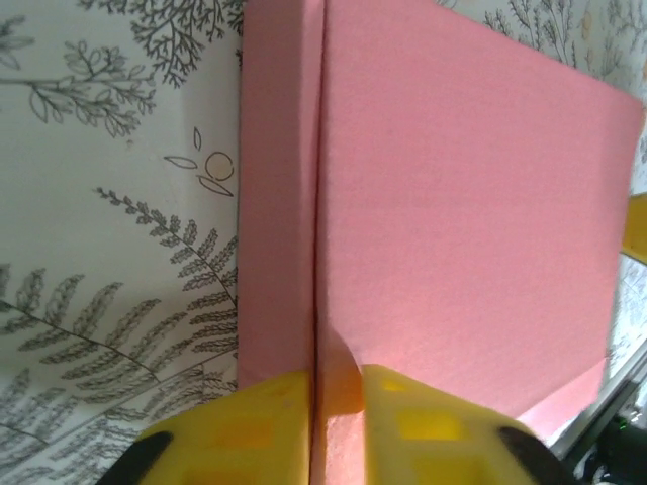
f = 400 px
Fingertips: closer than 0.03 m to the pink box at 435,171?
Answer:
No
